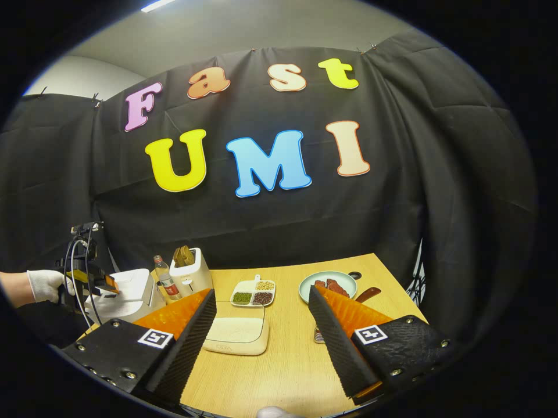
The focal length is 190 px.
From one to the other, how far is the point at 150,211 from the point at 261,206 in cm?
58.4

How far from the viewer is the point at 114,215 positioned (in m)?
0.762

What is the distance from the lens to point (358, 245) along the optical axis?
878 millimetres

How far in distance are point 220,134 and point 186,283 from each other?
2.355 ft

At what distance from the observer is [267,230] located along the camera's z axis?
0.864m

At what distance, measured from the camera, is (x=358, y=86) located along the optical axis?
75.0 cm

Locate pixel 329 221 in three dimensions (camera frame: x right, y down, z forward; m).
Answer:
(0.238, 0.066, 0.858)

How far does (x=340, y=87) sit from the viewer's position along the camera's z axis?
758mm

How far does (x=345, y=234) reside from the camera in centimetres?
86.7

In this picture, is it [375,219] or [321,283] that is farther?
[375,219]

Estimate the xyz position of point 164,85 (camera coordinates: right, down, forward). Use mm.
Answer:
(-615, -810, 670)

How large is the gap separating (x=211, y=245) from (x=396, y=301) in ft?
2.781

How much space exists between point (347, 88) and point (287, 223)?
885 millimetres

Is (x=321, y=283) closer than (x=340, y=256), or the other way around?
(x=321, y=283)

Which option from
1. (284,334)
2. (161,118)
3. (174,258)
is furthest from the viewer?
(161,118)

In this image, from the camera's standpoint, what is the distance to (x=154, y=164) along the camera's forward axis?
0.749 meters

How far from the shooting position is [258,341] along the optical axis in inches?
13.33
